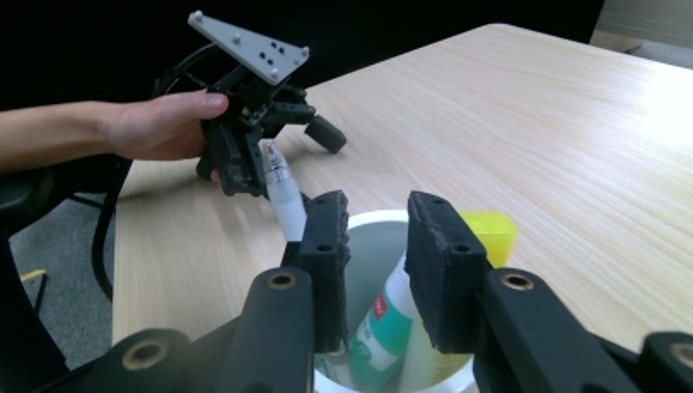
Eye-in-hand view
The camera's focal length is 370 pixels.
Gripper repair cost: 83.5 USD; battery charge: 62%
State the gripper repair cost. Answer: The gripper repair cost is 83.5 USD.
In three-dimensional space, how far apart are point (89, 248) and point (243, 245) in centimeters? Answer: ~143.8 cm.
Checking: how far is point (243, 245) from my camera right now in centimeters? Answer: ~30.6 cm.
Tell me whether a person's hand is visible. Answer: Yes, a person's hand is visible on the left.
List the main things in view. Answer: Hand, black grippers, wooden table, white container, green-and-white tube, yellow object
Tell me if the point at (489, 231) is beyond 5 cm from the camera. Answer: Yes.
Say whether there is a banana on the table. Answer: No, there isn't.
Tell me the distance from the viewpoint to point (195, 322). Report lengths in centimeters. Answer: ~25.6 cm.
